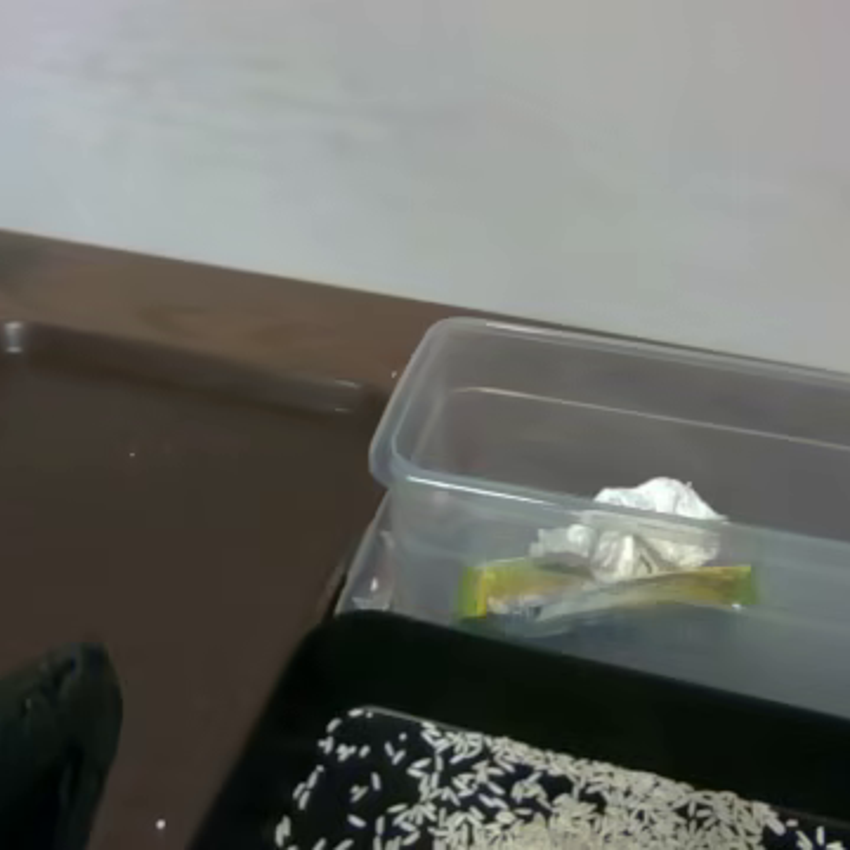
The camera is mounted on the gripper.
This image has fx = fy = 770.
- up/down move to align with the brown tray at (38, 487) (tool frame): 11.1 centimeters down.
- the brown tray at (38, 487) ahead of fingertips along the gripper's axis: 25.0 centimeters.
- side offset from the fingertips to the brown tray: 21.6 centimeters left.
